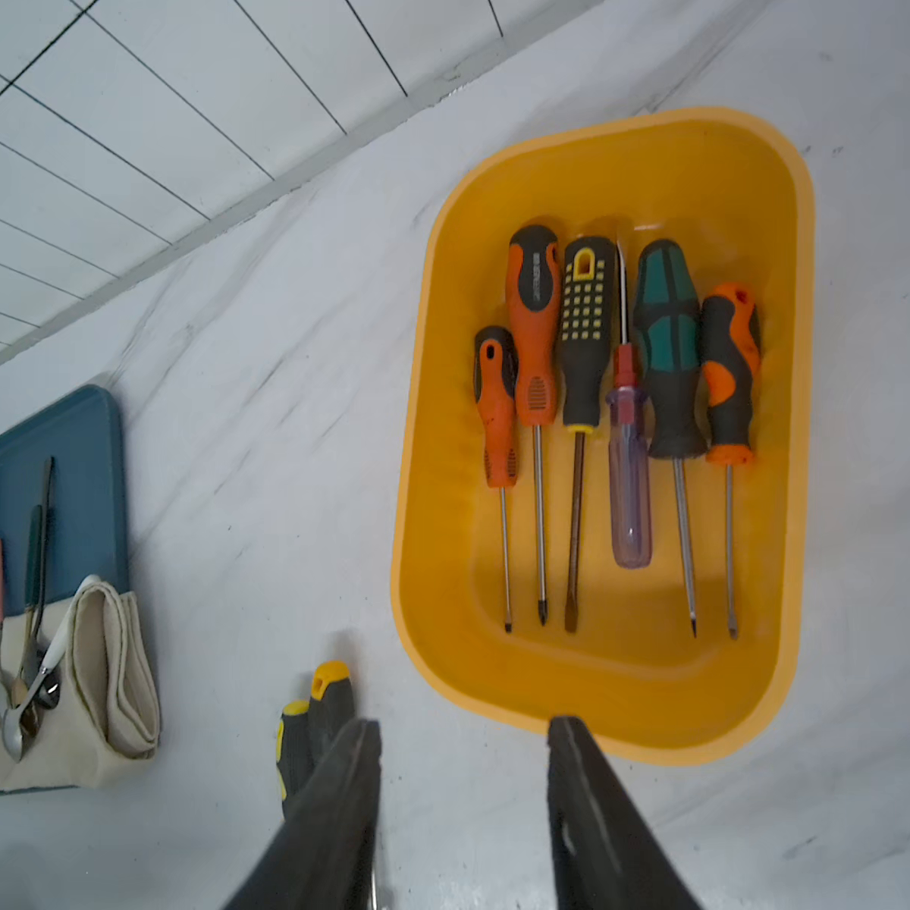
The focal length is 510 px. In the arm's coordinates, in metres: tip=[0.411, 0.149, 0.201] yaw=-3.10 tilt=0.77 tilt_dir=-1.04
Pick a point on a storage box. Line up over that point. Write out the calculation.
Storage box: pixel (621, 677)
Spot straight below the gripper: (614, 633)
Gap right in the image ≈ 0.003 m
Gap up in the image ≈ -0.018 m
Image right, in the arm's axes = (cos(yaw), sin(yaw)) = (cos(-3.10), sin(-3.10)) = (-0.999, -0.042)
Image up, in the arm's axes = (-sin(yaw), cos(yaw)) = (0.042, -0.999)
Move = gap right * image right + gap up * image up = 0.003 * (-0.999, -0.042) + (-0.018) * (0.042, -0.999) = (-0.004, 0.018) m
Target = tip + move = (0.411, 0.149) + (-0.004, 0.018) = (0.407, 0.167) m
Length of the move = sqrt((-0.004)^2 + 0.018^2) = 0.018 m
Lined up before moving (within 0.02 m)? 0.018 < 0.02, so yes
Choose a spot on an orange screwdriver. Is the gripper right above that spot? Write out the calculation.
Orange screwdriver: pixel (532, 314)
Spot straight below the gripper: (614, 633)
Gap right in the image ≈ -0.029 m
Gap up in the image ≈ 0.151 m
Image right, in the arm's axes = (cos(yaw), sin(yaw)) = (cos(-3.10), sin(-3.10)) = (-0.999, -0.042)
Image up, in the arm's axes = (-sin(yaw), cos(yaw)) = (0.042, -0.999)
Move = gap right * image right + gap up * image up = -0.029 * (-0.999, -0.042) + 0.151 * (0.042, -0.999) = (0.035, -0.150) m
Target = tip + move = (0.411, 0.149) + (0.035, -0.150) = (0.446, -0.001) m
Length of the move = sqrt(0.035^2 + (-0.150)^2) = 0.154 m
Lined up (within 0.02 m)? 0.154 >= 0.02, so no
